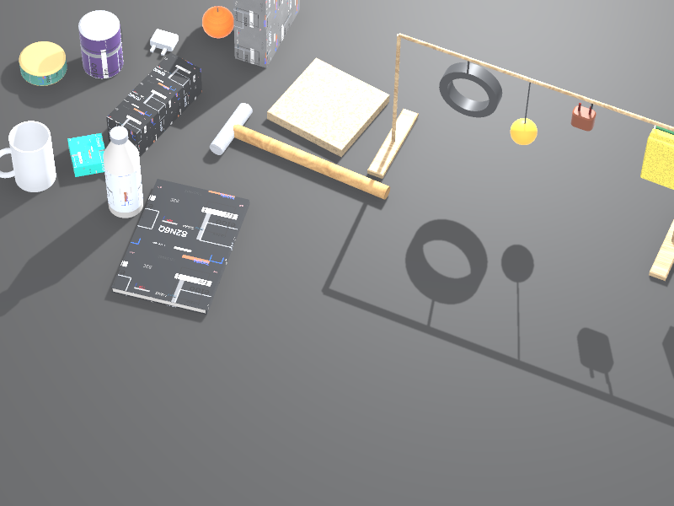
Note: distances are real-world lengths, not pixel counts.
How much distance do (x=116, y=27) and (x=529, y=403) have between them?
102.2cm

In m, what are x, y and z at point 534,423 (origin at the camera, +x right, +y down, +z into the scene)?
(0.321, 0.277, 3.541)

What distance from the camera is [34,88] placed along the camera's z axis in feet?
13.002

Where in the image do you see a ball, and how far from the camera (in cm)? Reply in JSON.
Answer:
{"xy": [523, 131], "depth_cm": 369.2}

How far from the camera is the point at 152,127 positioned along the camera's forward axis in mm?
3858

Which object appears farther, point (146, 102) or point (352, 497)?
point (146, 102)

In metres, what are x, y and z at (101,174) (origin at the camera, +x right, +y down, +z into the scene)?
(-0.415, -0.137, 3.843)

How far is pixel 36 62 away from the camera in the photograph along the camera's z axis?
395.5 centimetres

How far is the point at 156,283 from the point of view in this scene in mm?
3684

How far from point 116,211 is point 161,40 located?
1.323 ft

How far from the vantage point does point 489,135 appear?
391.2 centimetres

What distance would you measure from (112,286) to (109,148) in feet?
0.760

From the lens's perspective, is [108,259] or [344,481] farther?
[108,259]

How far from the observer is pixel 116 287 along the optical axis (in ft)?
12.067

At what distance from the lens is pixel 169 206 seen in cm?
378.5

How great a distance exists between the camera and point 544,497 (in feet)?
11.344

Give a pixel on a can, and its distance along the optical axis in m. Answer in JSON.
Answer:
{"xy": [100, 44], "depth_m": 3.903}

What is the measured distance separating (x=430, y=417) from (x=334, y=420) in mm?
156
